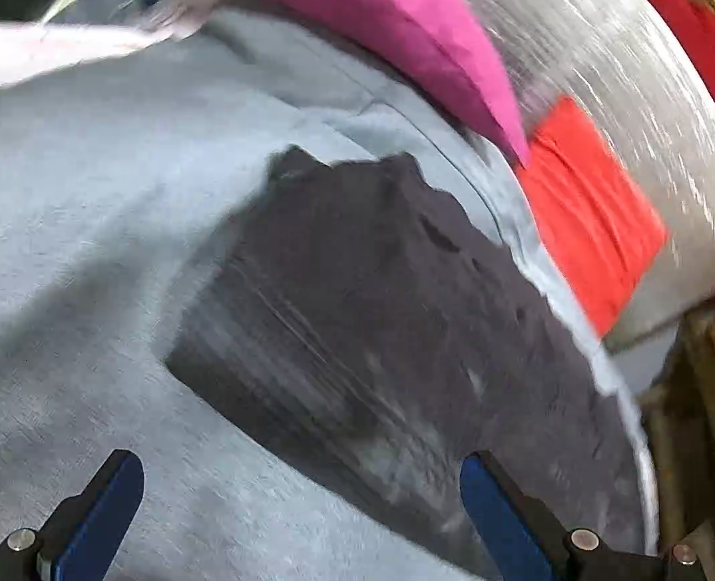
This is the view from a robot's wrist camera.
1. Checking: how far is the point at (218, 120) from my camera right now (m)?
Its depth is about 0.276 m.
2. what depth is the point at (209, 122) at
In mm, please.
268 mm or so.
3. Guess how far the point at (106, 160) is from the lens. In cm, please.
Looks like 18.9 cm.
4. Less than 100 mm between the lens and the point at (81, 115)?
no
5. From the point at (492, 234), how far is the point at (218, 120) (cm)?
Looks like 29.5 cm.
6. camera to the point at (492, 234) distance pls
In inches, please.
Close to 16.7 in.
